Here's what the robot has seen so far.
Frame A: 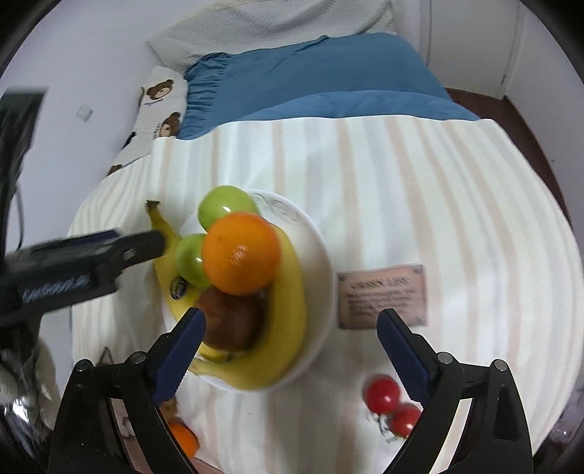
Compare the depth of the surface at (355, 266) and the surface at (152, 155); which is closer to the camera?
surface at (355, 266)

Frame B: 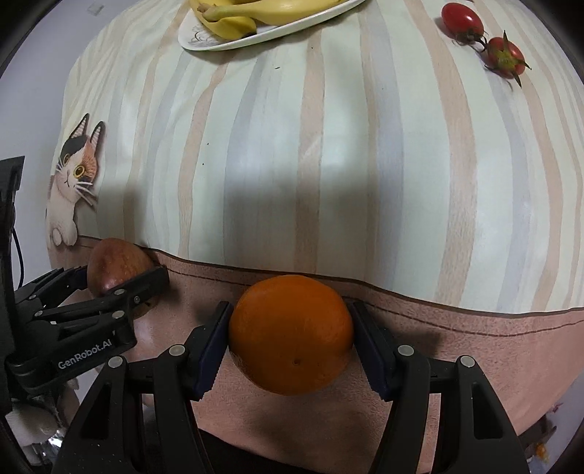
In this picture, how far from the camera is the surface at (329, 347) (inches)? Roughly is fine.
3

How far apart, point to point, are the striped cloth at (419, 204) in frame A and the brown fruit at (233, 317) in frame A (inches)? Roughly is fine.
7

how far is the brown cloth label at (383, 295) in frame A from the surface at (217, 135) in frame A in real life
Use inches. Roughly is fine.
10

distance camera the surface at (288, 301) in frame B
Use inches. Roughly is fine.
4

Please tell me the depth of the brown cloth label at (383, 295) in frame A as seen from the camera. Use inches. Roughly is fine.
6

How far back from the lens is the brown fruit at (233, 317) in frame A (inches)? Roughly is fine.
7

